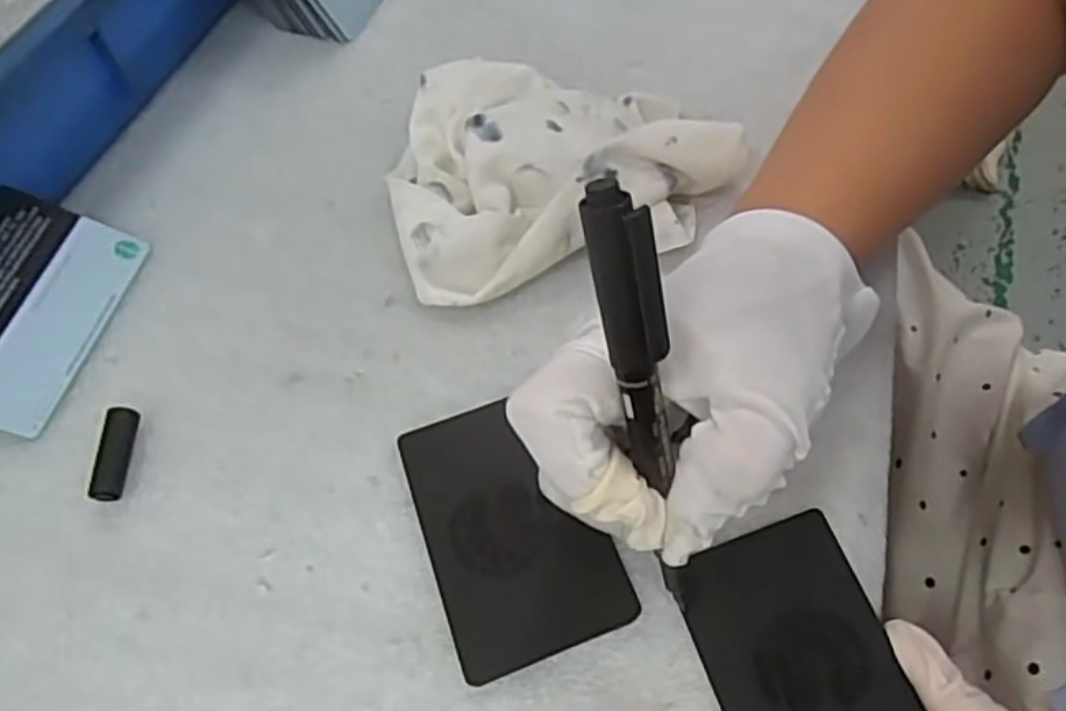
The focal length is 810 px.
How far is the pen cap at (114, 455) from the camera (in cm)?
27.0
